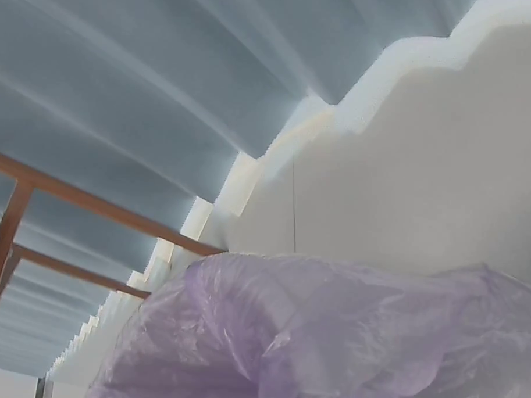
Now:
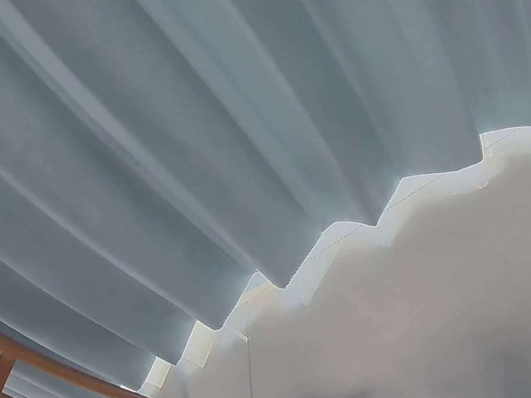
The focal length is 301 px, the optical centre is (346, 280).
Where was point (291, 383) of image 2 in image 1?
[342, 204]
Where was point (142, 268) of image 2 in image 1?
[178, 82]
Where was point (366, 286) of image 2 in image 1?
[437, 102]
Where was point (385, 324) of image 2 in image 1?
[460, 137]
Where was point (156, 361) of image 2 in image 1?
[196, 202]
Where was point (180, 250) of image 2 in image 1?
[221, 65]
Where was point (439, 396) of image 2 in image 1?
[525, 210]
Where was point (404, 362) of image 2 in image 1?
[482, 174]
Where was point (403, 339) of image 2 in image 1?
[481, 151]
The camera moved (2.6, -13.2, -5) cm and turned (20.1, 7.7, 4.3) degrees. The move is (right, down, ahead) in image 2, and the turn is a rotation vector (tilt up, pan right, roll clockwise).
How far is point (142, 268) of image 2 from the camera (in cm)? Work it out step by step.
Same point in image 1: (178, 82)
Lens distortion: too large to triangulate
Depth by eye: about 49.8 cm
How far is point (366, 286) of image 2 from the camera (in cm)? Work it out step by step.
Same point in image 1: (437, 102)
Lens distortion: too large to triangulate
Depth by eye: about 54.6 cm
